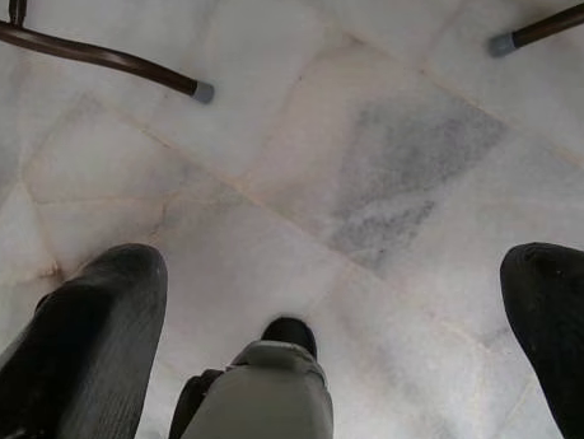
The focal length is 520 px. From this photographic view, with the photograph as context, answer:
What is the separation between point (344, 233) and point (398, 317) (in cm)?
12.2

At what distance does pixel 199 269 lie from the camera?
64.9 cm

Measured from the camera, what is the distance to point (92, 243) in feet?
2.16

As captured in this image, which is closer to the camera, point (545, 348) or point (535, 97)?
point (545, 348)

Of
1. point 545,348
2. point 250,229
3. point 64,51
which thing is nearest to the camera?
point 545,348

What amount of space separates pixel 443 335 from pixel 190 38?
50.7cm

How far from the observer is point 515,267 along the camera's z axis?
0.10 m

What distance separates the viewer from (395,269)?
0.64 meters

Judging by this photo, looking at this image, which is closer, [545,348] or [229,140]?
[545,348]

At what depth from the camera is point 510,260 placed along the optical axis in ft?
0.33

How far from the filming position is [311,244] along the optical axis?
2.129ft

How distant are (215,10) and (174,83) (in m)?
0.14

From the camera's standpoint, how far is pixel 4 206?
0.67 m

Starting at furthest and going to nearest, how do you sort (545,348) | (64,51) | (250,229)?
1. (250,229)
2. (64,51)
3. (545,348)

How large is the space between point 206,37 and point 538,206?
0.48m

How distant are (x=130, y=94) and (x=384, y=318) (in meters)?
0.44

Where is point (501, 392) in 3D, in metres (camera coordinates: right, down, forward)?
(0.247, 0.205, 0.619)

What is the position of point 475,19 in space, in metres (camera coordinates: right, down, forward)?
(0.237, -0.259, 0.684)

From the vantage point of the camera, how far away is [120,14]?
2.323 ft

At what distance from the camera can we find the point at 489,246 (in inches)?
25.29

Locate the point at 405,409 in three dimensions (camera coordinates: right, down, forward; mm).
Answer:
(135, 227, 620)

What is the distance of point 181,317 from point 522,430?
0.43 meters
